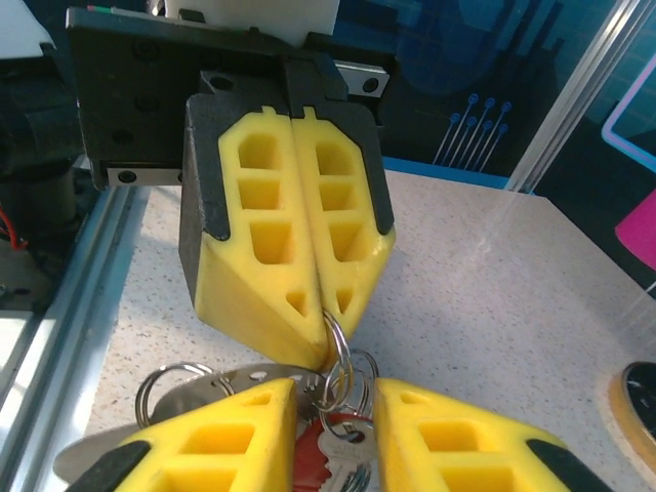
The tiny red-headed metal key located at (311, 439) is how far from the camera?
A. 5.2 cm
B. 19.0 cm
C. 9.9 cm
C

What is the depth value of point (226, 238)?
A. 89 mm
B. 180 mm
A

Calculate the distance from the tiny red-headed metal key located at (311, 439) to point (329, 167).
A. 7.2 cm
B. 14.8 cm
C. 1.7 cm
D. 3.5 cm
A

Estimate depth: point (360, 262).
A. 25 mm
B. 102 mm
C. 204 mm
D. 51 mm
B

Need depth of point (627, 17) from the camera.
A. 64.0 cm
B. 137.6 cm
A

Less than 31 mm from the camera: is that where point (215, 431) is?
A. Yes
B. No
B

